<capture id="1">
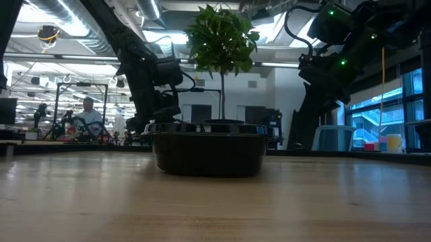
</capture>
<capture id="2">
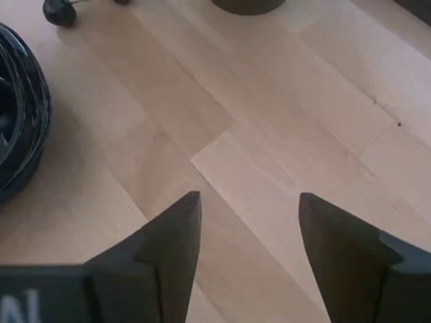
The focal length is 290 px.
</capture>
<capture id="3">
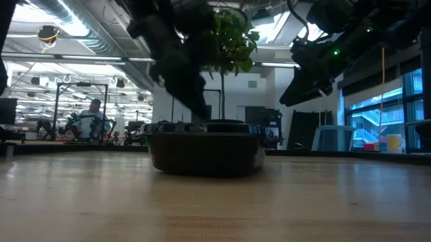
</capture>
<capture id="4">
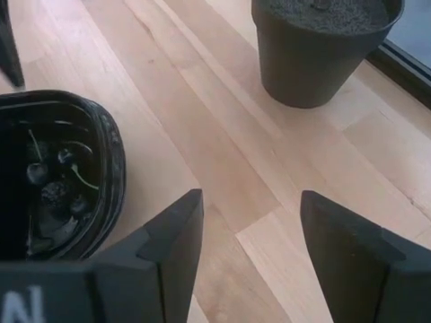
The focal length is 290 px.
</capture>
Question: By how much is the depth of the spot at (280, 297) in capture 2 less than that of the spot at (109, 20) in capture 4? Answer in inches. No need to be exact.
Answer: 8

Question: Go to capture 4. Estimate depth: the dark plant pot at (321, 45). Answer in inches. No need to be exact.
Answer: 8

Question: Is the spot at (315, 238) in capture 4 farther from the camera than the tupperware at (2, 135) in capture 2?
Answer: nope

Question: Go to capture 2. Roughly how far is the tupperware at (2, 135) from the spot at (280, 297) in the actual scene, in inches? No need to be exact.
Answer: 9

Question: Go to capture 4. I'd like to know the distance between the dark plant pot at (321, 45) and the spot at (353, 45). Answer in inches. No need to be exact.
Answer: 1

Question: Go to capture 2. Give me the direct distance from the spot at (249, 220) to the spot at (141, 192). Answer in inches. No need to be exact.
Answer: 3

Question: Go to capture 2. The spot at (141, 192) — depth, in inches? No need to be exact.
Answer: 8

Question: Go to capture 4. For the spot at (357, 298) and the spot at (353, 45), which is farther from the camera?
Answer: spot at (353, 45)

